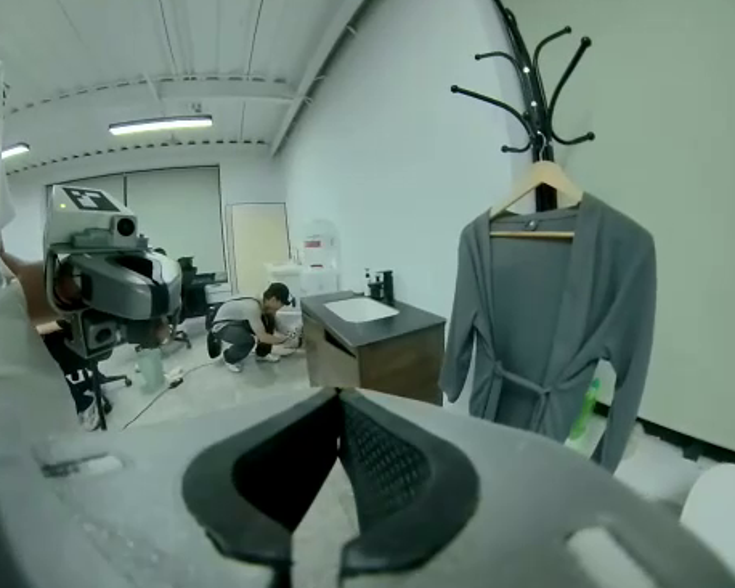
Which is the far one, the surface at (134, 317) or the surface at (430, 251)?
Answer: The surface at (430, 251)
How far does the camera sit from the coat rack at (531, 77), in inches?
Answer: 15.4 in
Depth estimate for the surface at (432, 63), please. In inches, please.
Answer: 32.9 in
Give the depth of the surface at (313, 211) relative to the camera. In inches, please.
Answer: 100.0 in
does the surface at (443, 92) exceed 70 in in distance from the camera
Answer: No
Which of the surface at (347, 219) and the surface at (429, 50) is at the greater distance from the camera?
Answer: The surface at (347, 219)
